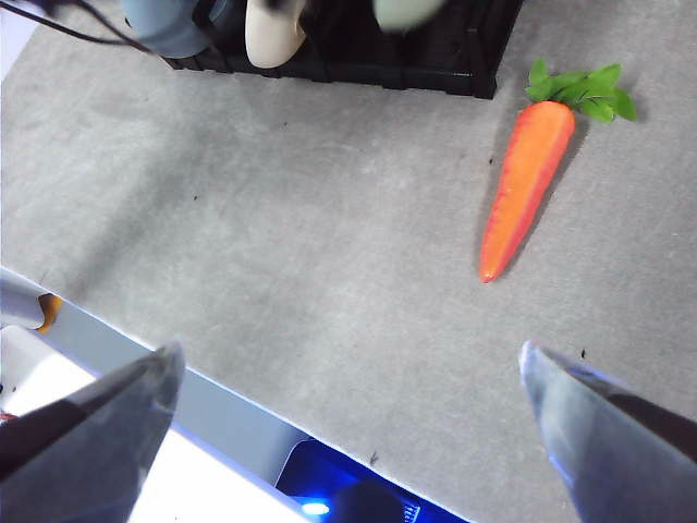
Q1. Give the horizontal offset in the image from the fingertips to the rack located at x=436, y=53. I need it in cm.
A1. Right: 7.3 cm.

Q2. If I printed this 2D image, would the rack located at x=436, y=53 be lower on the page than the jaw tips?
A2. No.

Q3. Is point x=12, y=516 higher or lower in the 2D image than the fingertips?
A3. Lower.

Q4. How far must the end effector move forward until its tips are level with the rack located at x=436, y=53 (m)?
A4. 0.370 m.

